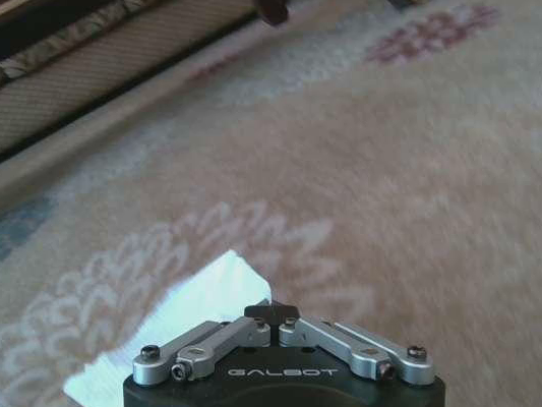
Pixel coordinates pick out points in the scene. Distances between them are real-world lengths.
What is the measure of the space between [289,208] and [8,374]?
1.051 feet

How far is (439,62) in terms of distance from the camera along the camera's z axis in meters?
0.558

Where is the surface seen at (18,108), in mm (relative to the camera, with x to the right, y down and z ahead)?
(-1035, -391, 1585)

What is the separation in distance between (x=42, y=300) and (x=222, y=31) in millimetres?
1659

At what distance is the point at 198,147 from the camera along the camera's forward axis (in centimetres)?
69.8

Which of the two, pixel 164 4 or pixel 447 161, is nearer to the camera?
pixel 447 161

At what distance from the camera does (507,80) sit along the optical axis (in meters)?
0.440

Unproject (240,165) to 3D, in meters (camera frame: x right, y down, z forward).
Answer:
(-0.043, -0.052, 0.554)

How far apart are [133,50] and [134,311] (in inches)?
61.99

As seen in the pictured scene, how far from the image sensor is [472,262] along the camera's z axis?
0.262 m

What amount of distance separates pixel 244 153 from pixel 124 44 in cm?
134.2

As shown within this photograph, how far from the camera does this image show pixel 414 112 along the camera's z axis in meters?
0.469

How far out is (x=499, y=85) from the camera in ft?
1.440

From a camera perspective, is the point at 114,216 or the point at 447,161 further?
the point at 114,216

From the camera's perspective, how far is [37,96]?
159.1 centimetres

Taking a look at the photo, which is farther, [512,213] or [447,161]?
[447,161]

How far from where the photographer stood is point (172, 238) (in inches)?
18.00

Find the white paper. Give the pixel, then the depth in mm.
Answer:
(174, 324), 305 mm
